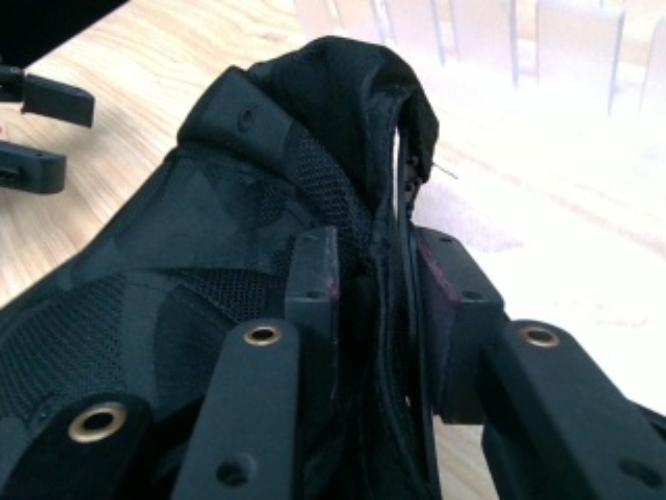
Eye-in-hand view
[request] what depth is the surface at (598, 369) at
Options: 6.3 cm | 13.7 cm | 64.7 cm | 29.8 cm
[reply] 6.3 cm
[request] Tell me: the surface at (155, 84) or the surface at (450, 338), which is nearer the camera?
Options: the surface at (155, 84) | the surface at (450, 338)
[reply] the surface at (450, 338)
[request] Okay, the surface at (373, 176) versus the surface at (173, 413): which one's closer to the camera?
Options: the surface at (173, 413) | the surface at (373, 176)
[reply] the surface at (173, 413)
